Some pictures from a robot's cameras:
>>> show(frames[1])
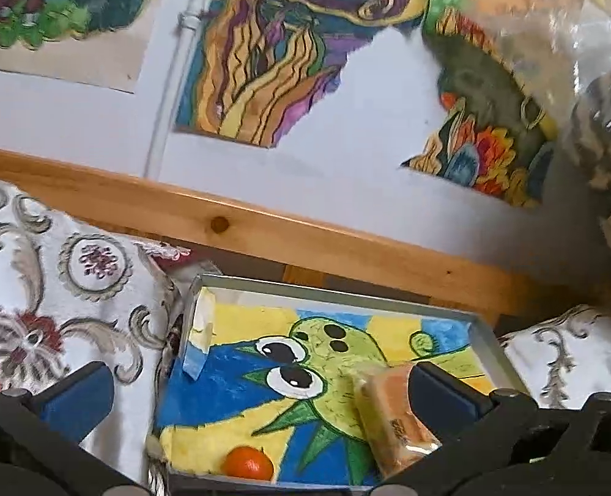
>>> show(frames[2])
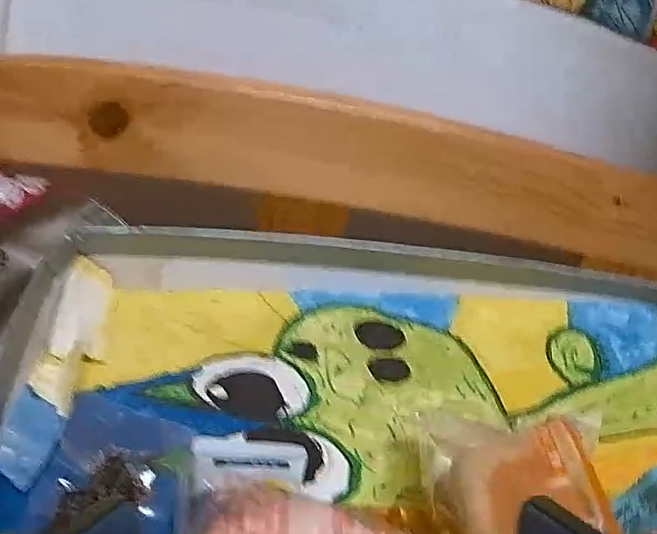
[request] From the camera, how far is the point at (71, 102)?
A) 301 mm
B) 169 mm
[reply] A
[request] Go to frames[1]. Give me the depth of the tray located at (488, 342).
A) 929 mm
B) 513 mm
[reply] B
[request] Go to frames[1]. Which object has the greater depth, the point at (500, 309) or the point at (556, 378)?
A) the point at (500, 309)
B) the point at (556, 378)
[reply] A
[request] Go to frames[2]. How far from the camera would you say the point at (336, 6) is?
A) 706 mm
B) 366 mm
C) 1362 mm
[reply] B
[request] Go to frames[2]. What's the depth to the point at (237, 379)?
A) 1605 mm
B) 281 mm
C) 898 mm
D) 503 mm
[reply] B
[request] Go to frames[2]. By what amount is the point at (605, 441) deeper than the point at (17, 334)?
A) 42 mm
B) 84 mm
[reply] A
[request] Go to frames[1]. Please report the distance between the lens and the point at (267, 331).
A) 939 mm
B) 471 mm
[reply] B
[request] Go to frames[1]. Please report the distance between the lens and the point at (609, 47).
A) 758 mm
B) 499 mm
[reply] B
